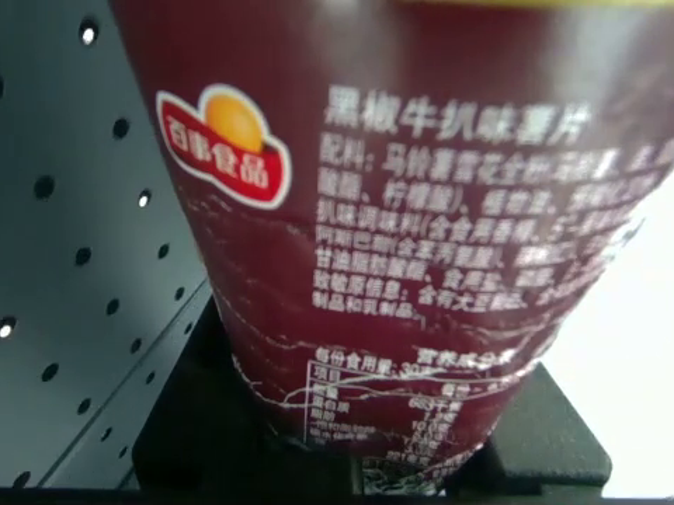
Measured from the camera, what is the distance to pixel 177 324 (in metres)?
0.178

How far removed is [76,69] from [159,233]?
60mm

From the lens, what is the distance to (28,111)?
0.087 metres

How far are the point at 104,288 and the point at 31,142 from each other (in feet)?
0.168

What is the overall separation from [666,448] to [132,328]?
9.77 inches

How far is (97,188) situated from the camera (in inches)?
4.40

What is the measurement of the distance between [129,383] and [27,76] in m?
0.113

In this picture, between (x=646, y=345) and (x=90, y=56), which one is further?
(x=646, y=345)

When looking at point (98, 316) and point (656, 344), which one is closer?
point (98, 316)

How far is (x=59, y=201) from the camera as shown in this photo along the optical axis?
0.102 metres

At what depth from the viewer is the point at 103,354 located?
140 mm

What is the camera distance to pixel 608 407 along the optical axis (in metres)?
0.238

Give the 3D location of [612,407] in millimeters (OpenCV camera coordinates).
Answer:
(139, 78, 239)

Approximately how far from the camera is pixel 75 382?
0.432ft

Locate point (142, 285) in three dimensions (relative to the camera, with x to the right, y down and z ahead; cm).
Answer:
(-6.3, 1.1, 14.6)

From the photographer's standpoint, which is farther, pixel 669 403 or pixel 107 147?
pixel 669 403

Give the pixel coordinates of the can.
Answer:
(420, 211)

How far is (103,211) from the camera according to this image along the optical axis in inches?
4.60
